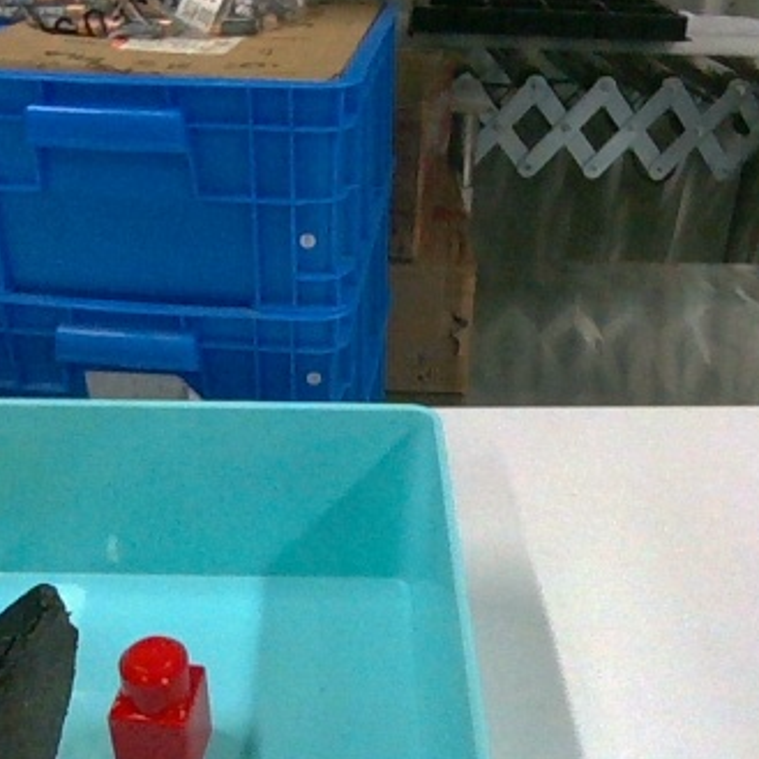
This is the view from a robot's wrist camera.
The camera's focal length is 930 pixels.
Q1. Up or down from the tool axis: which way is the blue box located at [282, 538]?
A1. down

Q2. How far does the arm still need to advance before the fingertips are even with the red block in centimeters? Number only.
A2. 16.3

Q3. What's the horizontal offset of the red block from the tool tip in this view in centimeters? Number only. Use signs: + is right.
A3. -9.0

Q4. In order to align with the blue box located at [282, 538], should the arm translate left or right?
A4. left

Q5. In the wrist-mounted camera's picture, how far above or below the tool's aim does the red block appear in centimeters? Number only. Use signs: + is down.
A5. 21.7

